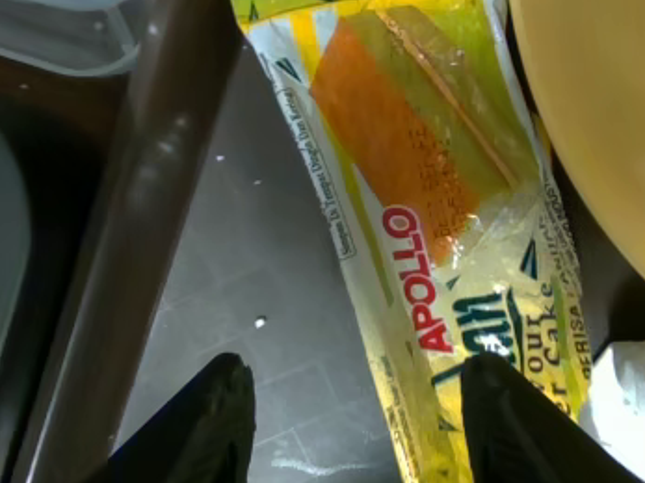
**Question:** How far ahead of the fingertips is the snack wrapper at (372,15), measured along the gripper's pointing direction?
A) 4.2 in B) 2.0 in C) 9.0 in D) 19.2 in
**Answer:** B) 2.0 in

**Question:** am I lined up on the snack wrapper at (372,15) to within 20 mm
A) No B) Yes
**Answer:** A) No

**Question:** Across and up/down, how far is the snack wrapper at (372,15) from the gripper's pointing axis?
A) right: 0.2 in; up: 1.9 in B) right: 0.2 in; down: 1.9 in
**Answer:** A) right: 0.2 in; up: 1.9 in

